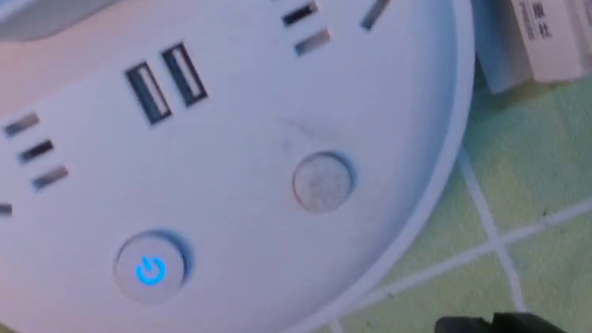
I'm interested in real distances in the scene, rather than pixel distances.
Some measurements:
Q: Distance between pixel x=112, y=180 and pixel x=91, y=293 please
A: 2.7 centimeters.
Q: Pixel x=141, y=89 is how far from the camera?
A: 14.7 centimeters.
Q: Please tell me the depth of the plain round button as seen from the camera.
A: 15.5 centimeters.
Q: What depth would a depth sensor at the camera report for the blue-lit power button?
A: 15.5 centimeters.
